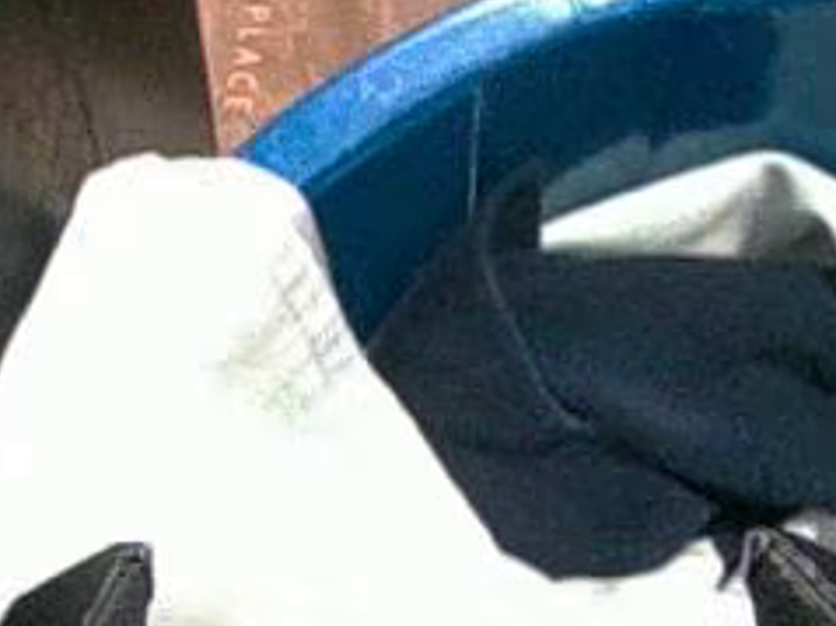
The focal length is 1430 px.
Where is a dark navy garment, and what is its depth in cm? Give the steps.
Position in the image: (617, 407)
Edge pixels: (575, 574), (669, 259)
Apparent span = sqrt((669 - 575)^2 + (574 - 259)^2) = 329 px
Physical span ≈ 6.2 cm
Depth = focal length * physical span / apparent span = 1430 * 6.2 / 329 = 26.9 cm
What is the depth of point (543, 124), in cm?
26.1
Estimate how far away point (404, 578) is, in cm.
24.5
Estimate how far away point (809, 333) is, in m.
0.27
